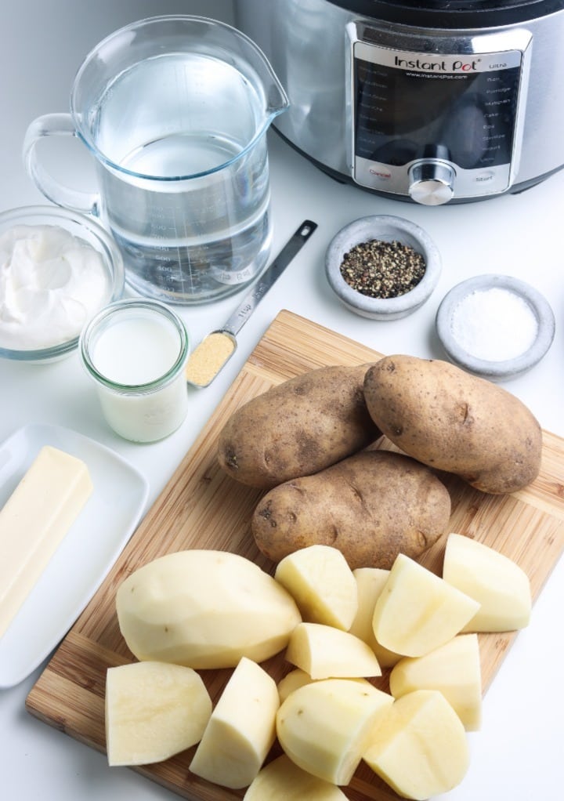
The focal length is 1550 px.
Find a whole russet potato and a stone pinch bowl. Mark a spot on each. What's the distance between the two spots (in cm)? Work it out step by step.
Whole russet potato: pixel (356, 511), depth: about 88.8 cm
Stone pinch bowl: pixel (485, 364), depth: about 95.7 cm
Offset across the image: about 11.9 cm
Depth offset = 95.7 - 88.8 = 6.9 cm
Distance = sqrt(offset across the image^2 + depth offset^2) = sqrt(11.9^2 + 6.9^2) = 13.8 cm
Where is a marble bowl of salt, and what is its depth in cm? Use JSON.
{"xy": [495, 326], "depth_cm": 97.0}
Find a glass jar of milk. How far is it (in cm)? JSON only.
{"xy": [139, 367], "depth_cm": 91.5}
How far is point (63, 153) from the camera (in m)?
1.055
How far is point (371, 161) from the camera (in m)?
0.959
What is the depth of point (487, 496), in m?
0.930
